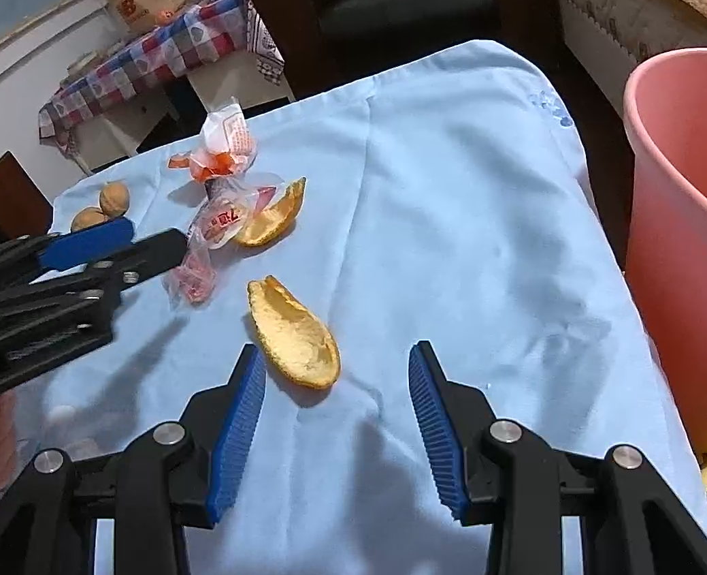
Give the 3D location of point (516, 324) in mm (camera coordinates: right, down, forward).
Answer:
(67, 16, 163)

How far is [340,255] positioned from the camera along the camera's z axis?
22.7 centimetres

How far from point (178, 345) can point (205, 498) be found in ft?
0.573

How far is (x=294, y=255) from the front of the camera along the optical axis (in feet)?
0.784

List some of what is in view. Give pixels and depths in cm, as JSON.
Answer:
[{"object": "blue cloth", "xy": [444, 209], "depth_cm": 21.9}, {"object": "orange peel", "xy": [294, 334], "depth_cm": 19.2}]

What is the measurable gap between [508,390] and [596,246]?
0.250ft

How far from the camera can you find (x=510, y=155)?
0.220 meters

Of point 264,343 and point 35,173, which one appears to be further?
point 35,173

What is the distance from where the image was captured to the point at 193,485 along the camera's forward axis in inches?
2.66

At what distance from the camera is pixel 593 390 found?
0.418 ft

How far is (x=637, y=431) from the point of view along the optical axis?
112 millimetres

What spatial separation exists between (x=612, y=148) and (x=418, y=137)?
869 millimetres

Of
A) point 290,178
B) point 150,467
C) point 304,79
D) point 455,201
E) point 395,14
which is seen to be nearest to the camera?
point 150,467

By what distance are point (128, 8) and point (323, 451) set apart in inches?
77.39

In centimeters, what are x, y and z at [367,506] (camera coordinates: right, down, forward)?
(0.6, 8.0, 13.8)

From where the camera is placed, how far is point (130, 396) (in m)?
0.209

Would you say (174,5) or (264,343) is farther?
(174,5)

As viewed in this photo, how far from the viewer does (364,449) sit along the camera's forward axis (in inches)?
6.03
